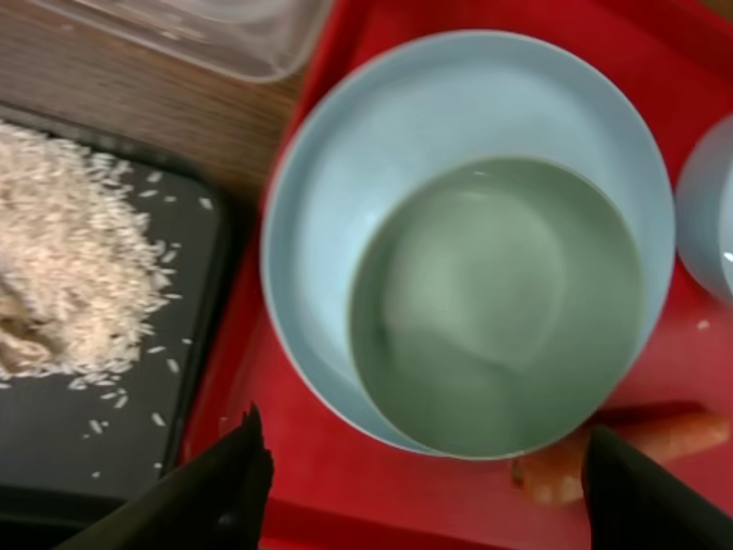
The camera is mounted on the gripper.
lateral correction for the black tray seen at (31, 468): Left
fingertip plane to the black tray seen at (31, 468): 81 millimeters
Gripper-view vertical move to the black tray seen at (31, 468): Down
